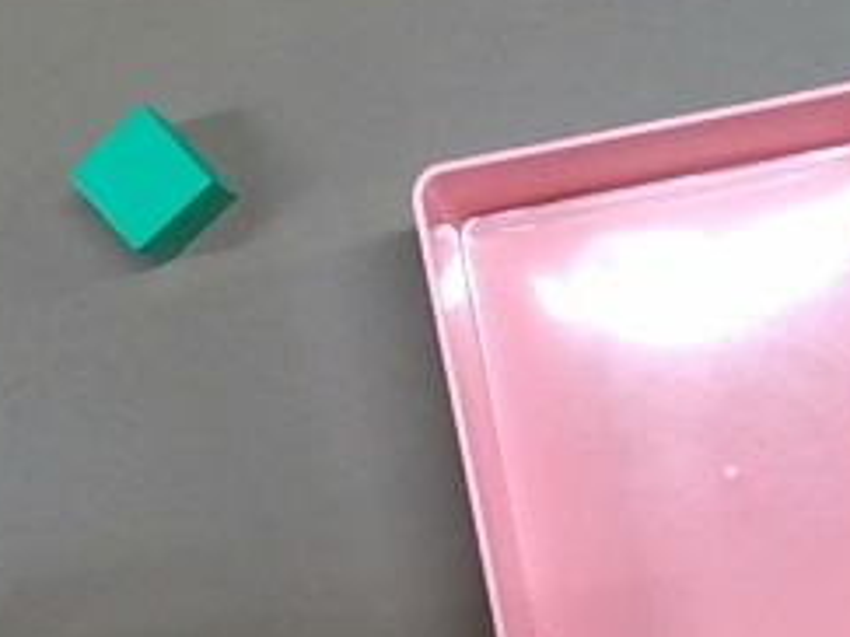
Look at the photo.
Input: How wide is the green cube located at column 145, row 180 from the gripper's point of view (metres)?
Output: About 0.057 m
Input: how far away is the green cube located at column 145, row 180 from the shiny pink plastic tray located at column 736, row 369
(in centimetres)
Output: About 29.3 cm
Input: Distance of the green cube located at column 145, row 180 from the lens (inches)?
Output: About 24.4 in
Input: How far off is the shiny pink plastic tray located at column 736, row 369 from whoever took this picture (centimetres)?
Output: About 66.4 cm
